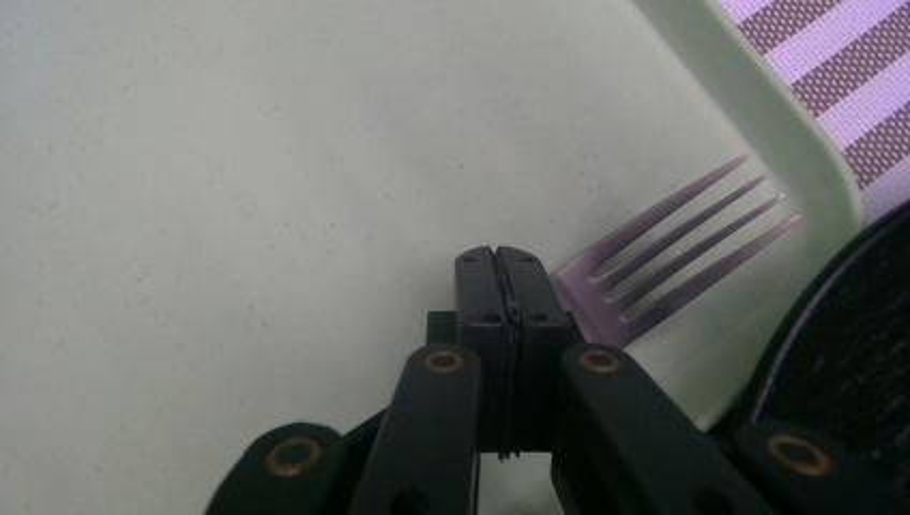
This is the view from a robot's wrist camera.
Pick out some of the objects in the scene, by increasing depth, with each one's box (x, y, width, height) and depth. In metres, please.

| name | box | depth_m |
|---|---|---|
| black bowl | [730, 204, 180, 290] | 0.099 |
| light green tray | [0, 0, 863, 515] | 0.114 |
| purple striped cloth | [717, 0, 193, 221] | 0.134 |

